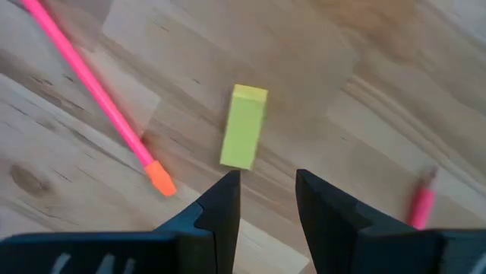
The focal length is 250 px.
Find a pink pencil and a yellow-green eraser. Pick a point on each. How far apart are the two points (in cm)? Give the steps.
Pink pencil: pixel (422, 206), depth: about 15.5 cm
Yellow-green eraser: pixel (248, 100), depth: about 14.7 cm
Offset in the image plane: about 12.9 cm
Depth offset = 15.5 - 14.7 = 0.8 cm
Straight-line distance = sqrt(offset in the image plane^2 + depth offset^2) = sqrt(12.9^2 + 0.8^2) = 12.9 cm
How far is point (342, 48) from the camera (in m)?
0.137
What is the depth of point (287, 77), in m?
0.143
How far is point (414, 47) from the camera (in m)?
0.134
